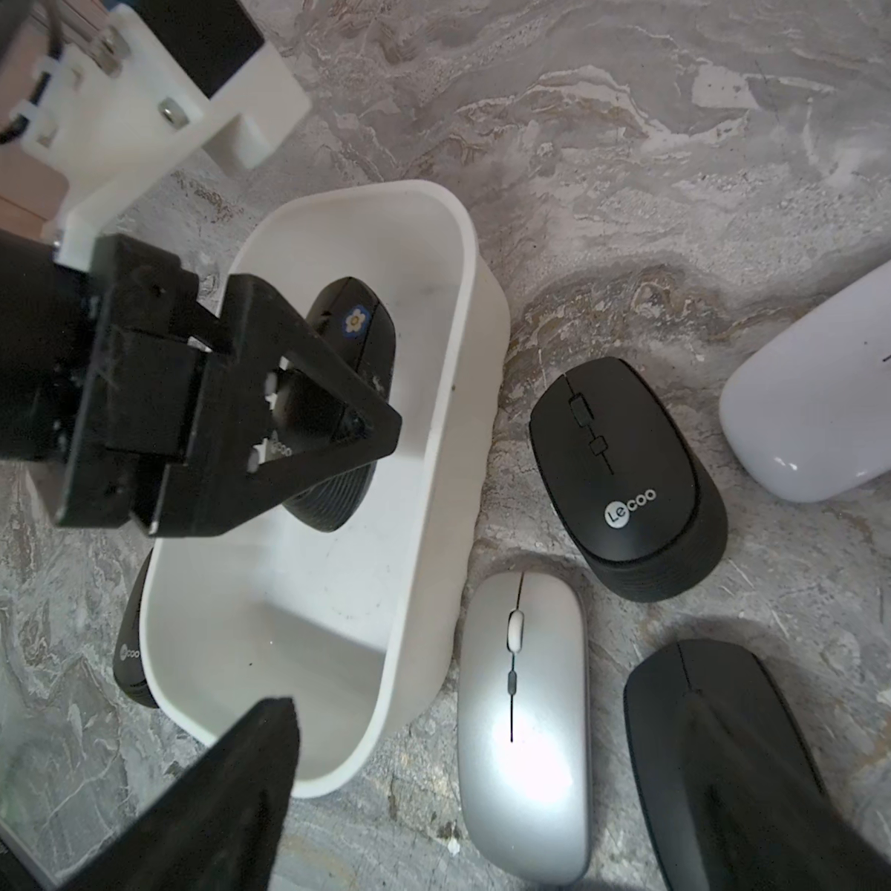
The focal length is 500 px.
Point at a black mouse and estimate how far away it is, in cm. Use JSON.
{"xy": [631, 487], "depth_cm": 19.0}
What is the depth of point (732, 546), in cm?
19.9
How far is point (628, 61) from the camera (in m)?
0.266
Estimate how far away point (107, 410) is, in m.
0.114
